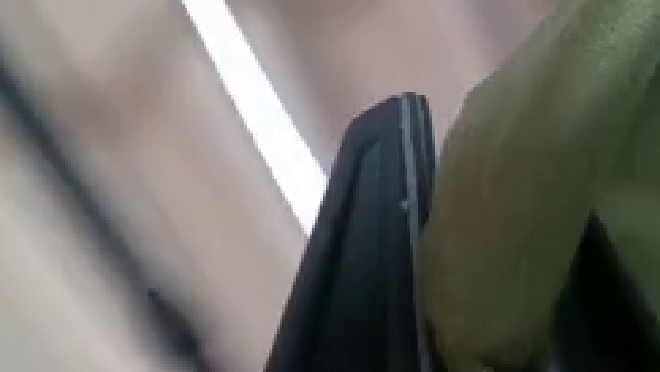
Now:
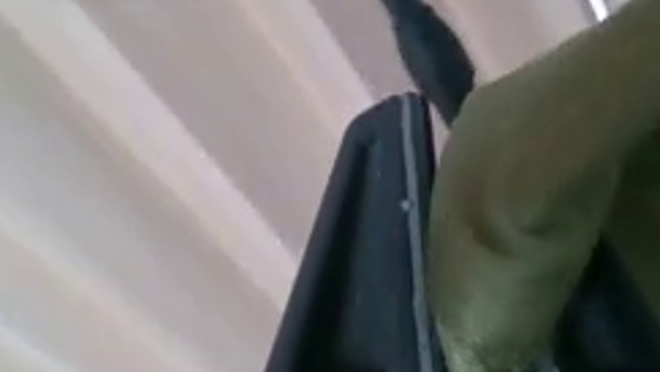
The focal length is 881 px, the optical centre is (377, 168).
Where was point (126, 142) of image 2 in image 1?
out of view
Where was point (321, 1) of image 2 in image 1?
[76, 252]
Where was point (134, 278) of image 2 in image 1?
out of view
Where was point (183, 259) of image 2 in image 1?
out of view
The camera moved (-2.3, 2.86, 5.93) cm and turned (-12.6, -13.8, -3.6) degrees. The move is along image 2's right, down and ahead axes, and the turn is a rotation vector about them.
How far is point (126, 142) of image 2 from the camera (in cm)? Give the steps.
In image 1: out of view, so can't triangulate
Estimated depth ≈ 80.0 cm
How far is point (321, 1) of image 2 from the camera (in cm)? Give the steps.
In image 1: (76, 252)
Lens distortion: small
Without the rotation = (76, 252) rotated by (12.6, 13.8, 3.6) degrees = (300, 46)
Parallax in y = 46 - 1 = 45 px
Pixels from centre = 46 - 168 = -122 px
Depth = (focal length * move down - pixels from centre * move ahead) / parallax = (881 * 2.86 - (-122) * 5.93) / 45 = (2519.66 - (-723.46)) / 45 = 3243.12 / 45 = 72.1 cm
